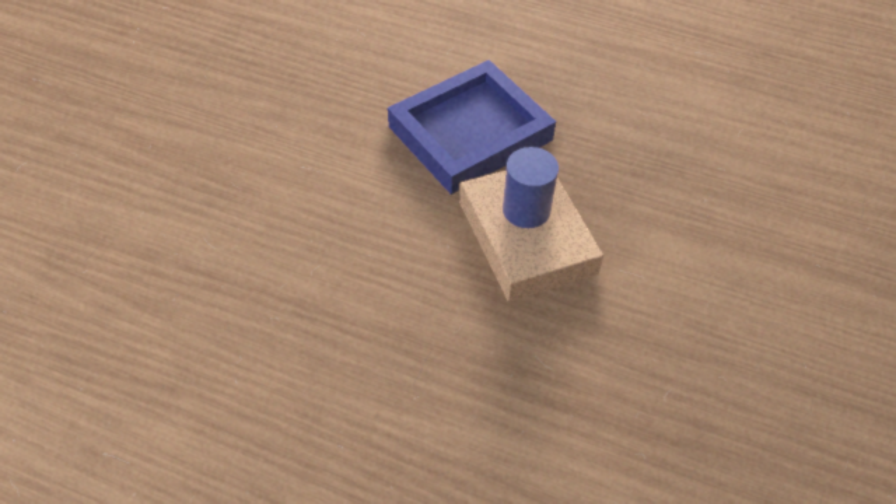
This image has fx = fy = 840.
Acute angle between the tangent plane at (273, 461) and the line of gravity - 90°
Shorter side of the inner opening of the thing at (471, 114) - 0.052 metres
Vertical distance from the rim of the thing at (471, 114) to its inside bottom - 0.008 metres
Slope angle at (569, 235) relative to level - 0°
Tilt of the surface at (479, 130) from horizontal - 0°
